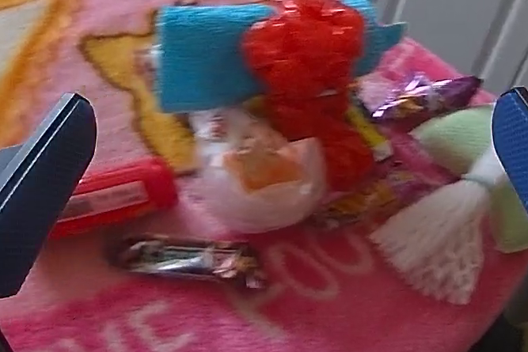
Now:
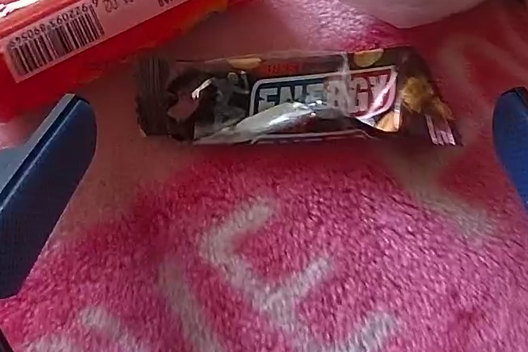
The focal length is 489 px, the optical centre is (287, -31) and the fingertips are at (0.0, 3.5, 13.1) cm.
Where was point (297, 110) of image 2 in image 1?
[183, 263]
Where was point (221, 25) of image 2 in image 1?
[153, 218]
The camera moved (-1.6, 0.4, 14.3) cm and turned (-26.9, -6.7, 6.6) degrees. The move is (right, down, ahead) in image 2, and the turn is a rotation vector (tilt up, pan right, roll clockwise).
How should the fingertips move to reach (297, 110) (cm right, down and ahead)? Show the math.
Match in image 1: (183, 263)
Lens distortion: too large to triangulate
Depth by eye ≈ 12.1 cm
Right of the camera = (x - centre x) * depth / focal length = (297 - 287) * 12.1 / 489 = 0.2 cm
Down from the camera = (y - centre y) * depth / focal length = (110 - (-31)) * 12.1 / 489 = 3.5 cm
Offset = (right, down, depth) - fingertips = (0.2, 3.5, 12.1) - (0.0, 3.5, 13.1) = (0.2, 0.0, -1.0) cm
Would the fingertips close on that exact spot? yes
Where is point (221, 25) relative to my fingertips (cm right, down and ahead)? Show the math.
Match in image 1: (153, 218)
Lens distortion: too large to triangulate
Depth by eye ≈ 14.8 cm
Right of the camera = (x - centre x) * depth / focal length = (221 - 287) * 14.8 / 489 = -2.0 cm
Down from the camera = (y - centre y) * depth / focal length = (25 - (-31)) * 14.8 / 489 = 1.7 cm
Offset = (right, down, depth) - fingertips = (-2.0, 1.7, 14.8) - (0.0, 3.5, 13.1) = (-2.0, -1.8, 1.7) cm
Would the fingertips close on that exact spot? no
